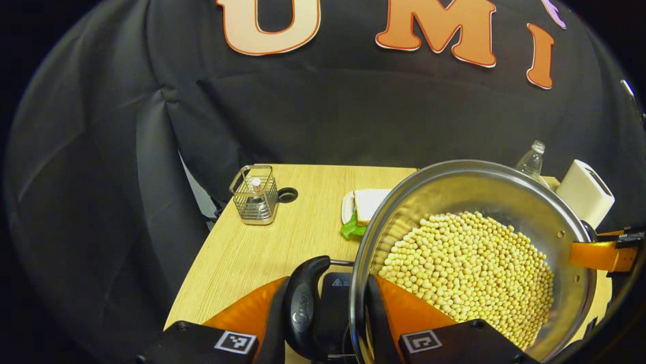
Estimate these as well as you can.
Relative to the pot at (471, 258), how far back does pixel (497, 95) sit?
A. 12.3 cm
B. 24.1 cm
B.
Tell me which of pixel (419, 178) and pixel (188, 153) sits nearer to the lens.
A. pixel (419, 178)
B. pixel (188, 153)
A.
What's the distance from my viewpoint to pixel (461, 149)?
A. 11.6 cm
B. 19.7 cm
C. 33.6 cm
D. 57.4 cm
D.
Camera-to-pixel (198, 173) range?
A. 223.2 cm
B. 65.1 cm
C. 148.0 cm
D. 98.2 cm
B.
How much farther into the scene does pixel (204, 105) lie than pixel (302, 279)?
A. 19.7 cm
B. 42.8 cm
B.
What is the distance between pixel (461, 149) and the pot at (471, 258), measured point to point?
A. 9.2 cm
B. 16.6 cm
C. 29.7 cm
D. 53.3 cm
D.
Estimate, in the real 3D scene, the distance from pixel (302, 279) to pixel (497, 95).
A. 124.9 cm
B. 419.0 cm
C. 68.2 cm
D. 228.7 cm
C.
